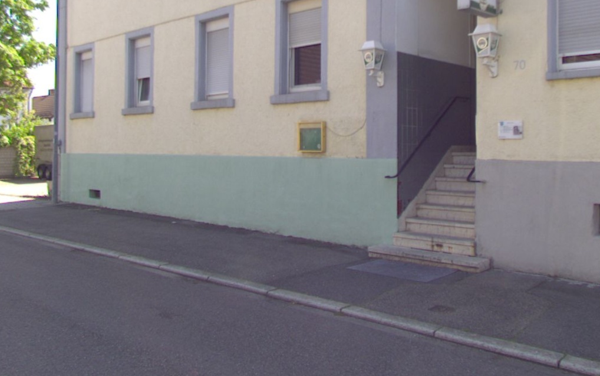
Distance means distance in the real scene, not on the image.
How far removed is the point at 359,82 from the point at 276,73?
176 centimetres

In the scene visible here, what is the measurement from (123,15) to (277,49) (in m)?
5.26

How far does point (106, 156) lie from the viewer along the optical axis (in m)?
13.7

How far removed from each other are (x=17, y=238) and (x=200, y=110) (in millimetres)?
3823

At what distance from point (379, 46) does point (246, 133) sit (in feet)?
10.6

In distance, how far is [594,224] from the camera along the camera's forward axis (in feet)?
20.6

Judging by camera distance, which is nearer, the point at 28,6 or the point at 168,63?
the point at 168,63

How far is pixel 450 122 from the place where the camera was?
351 inches

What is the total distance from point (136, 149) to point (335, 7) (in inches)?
239

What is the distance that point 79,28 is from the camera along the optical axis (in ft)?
48.1

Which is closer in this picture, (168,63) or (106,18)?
(168,63)

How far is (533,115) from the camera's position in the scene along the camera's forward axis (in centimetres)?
667

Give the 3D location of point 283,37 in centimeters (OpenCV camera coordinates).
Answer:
(-28, -241, 953)

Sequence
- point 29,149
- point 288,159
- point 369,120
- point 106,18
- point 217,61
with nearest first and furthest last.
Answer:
1. point 369,120
2. point 288,159
3. point 217,61
4. point 106,18
5. point 29,149

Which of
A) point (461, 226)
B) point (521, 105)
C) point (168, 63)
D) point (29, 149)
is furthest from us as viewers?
point (29, 149)

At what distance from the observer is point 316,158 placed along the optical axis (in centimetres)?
898

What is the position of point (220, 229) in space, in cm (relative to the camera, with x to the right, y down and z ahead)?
(-139, 70, 1044)

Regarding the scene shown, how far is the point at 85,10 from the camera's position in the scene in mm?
14348

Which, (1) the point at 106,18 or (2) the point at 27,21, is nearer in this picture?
(1) the point at 106,18

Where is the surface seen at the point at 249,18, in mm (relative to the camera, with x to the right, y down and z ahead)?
(-887, -2878, 10046)

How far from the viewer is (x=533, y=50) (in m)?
6.63

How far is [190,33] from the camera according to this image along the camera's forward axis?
1128 centimetres

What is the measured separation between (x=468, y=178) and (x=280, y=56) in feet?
11.7
